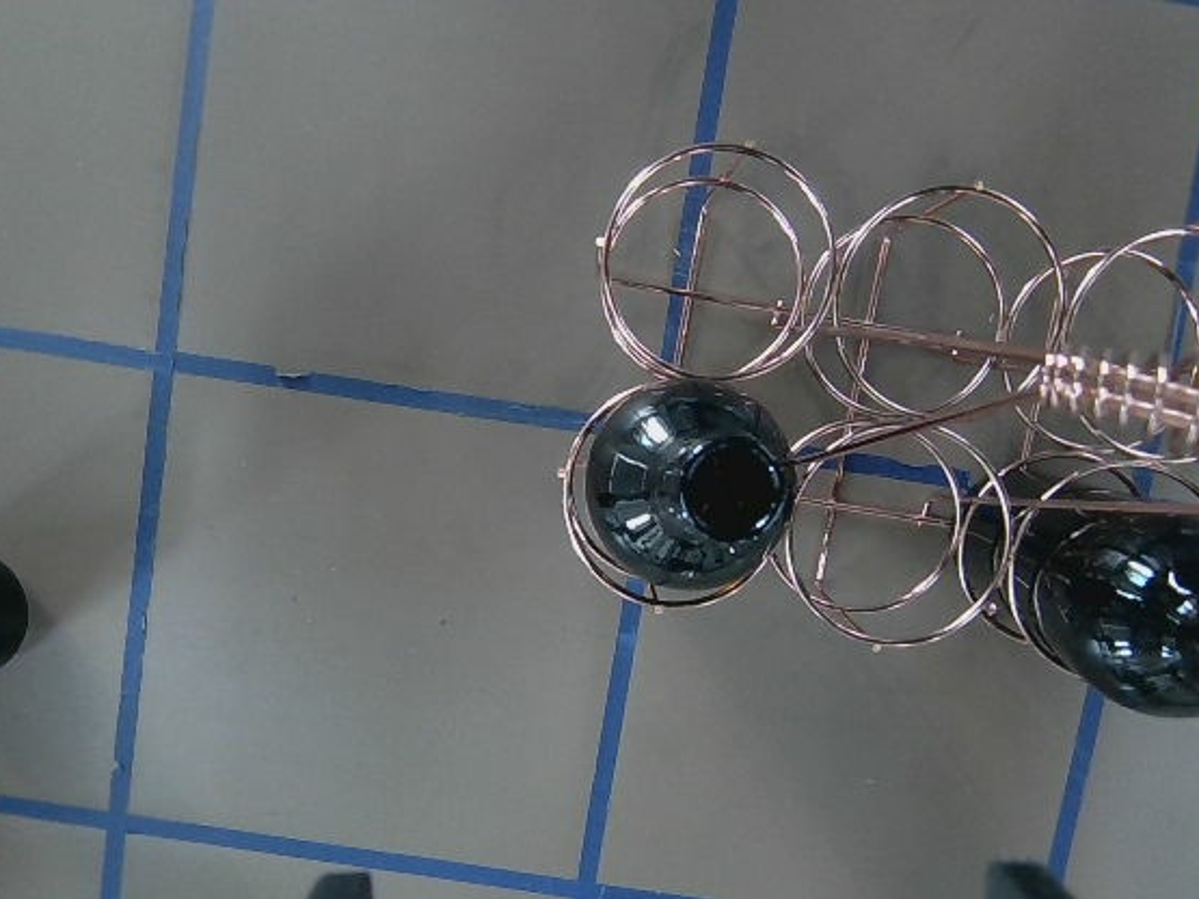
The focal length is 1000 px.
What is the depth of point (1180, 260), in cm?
48.0
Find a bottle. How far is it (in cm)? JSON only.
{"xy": [688, 474], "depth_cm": 23.9}
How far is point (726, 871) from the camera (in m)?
0.518
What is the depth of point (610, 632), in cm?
50.3
